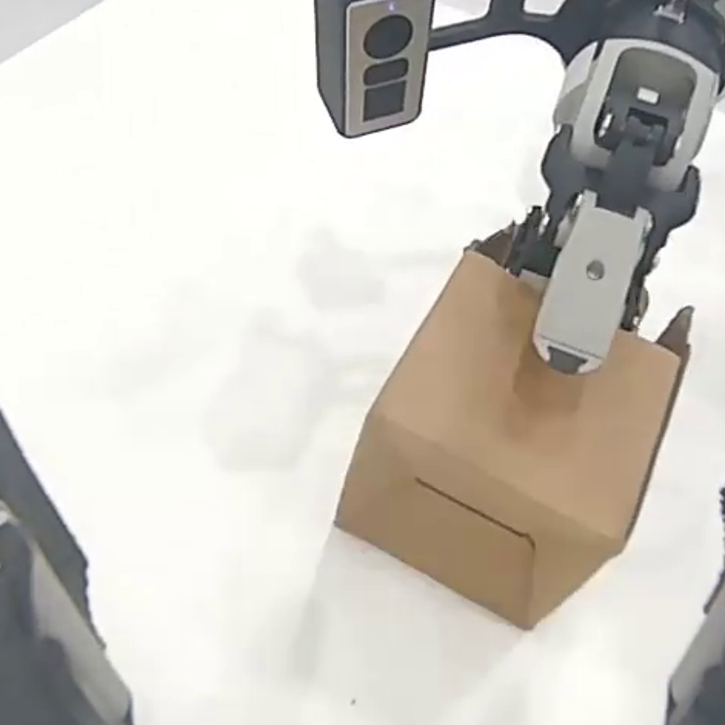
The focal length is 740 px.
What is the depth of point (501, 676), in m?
0.247
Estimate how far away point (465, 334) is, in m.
0.243
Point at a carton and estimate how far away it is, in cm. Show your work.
Position in the image: (516, 439)
Endpoints: (387, 382), (639, 508)
Size in pixels = sqrt((639 - 387)^2 + (508 - 382)^2) = 282 px
Actual size: about 8.3 cm
Depth = focal length * actual size / size in pixels = 740 * 8.3 / 282 = 21.8 cm
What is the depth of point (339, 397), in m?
0.312
